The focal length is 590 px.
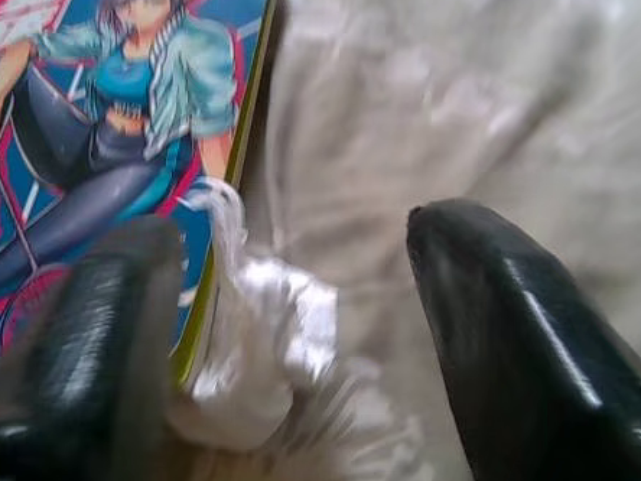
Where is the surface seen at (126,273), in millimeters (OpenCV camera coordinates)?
(-24, 4, 72)

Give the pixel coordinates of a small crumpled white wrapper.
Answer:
(250, 343)

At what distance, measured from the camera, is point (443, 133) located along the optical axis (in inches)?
8.61

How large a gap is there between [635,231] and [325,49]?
0.445 feet

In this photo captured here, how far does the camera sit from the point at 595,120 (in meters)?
0.22

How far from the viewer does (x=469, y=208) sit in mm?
97

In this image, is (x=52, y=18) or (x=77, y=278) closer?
(x=77, y=278)

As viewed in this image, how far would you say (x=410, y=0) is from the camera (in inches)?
9.96

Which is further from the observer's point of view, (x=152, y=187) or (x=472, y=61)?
(x=472, y=61)

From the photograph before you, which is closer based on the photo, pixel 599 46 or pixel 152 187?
pixel 152 187

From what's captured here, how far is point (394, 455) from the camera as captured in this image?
6.61 inches

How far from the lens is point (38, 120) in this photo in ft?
0.73

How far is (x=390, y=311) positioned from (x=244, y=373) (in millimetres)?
52

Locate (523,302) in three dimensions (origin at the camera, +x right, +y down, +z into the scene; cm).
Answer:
(2.3, 0.7, 6.7)

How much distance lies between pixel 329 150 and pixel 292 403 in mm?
95

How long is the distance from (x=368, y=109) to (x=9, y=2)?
180 millimetres

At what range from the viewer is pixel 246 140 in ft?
0.69

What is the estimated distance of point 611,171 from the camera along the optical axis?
0.20 metres
